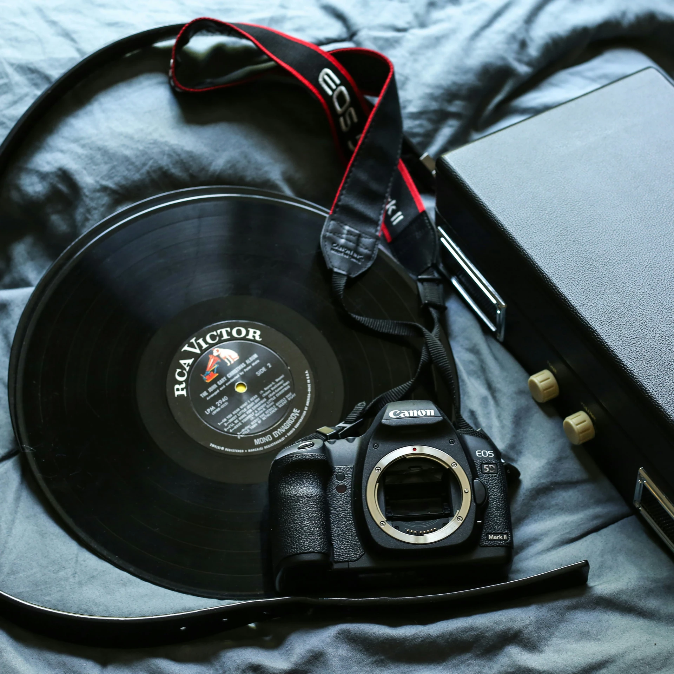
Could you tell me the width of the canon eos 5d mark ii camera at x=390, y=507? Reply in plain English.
In reality, the canon eos 5d mark ii camera at x=390, y=507 is 0.148 m wide.
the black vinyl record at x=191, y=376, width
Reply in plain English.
The black vinyl record at x=191, y=376 has a width of 0.278 m.
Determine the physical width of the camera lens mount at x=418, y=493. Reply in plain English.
The camera lens mount at x=418, y=493 measures 0.066 m across.
